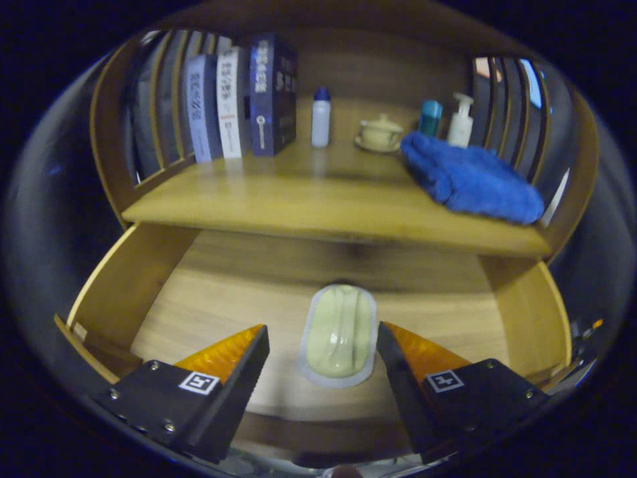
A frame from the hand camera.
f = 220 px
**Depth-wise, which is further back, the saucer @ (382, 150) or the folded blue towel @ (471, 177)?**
The farther one is the saucer.

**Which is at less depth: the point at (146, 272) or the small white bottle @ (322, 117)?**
The point at (146, 272) is nearer the lens.

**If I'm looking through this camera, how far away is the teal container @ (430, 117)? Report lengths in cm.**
Its depth is about 29.1 centimetres.

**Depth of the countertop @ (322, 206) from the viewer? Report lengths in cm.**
20.1 centimetres from the camera.

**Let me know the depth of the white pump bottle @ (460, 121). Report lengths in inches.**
Maybe 11.3 inches.

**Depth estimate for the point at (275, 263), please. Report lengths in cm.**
Depth: 30.1 centimetres.

